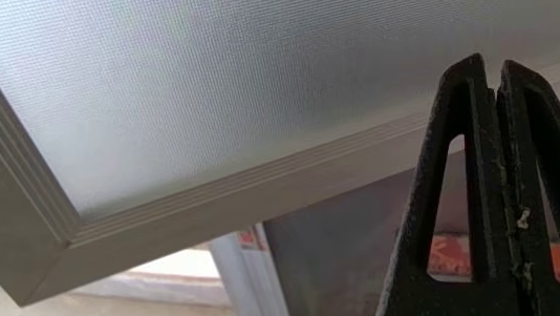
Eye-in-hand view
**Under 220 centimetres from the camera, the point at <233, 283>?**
Yes.

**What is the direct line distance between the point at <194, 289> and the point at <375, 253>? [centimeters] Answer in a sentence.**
Taking depth into account, the point at <194, 289> and the point at <375, 253> are 63.2 centimetres apart.

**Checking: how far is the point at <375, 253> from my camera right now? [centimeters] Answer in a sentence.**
Measured from the camera, the point at <375, 253> is 78.1 centimetres away.

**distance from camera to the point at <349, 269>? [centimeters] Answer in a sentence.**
From the lens, the point at <349, 269> is about 81.8 centimetres away.

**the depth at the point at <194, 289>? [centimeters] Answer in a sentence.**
Along the camera's viewing axis, the point at <194, 289> is 134.3 centimetres out.

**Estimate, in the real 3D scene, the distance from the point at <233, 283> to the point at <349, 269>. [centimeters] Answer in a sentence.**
The point at <233, 283> and the point at <349, 269> are 15.5 centimetres apart.

